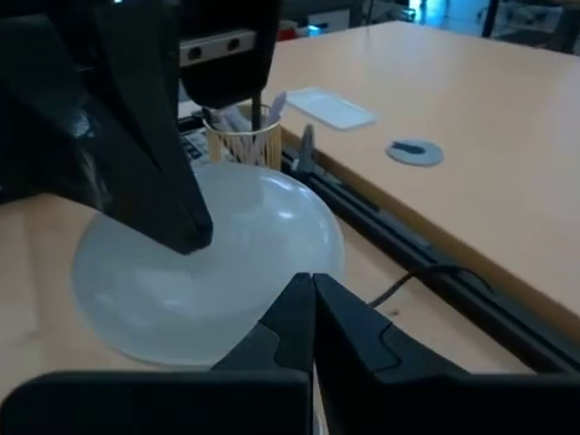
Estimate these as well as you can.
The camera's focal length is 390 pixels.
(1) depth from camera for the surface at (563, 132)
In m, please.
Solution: About 0.586 meters.
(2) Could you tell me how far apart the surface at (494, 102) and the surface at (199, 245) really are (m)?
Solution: Just about 0.712 meters.
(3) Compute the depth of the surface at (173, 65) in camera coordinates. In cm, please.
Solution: 14.3 centimeters, roughly.
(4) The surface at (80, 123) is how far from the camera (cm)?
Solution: Approximately 11.1 centimeters.
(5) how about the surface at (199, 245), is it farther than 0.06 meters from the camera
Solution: Yep.
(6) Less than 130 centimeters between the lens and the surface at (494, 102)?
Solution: Yep.
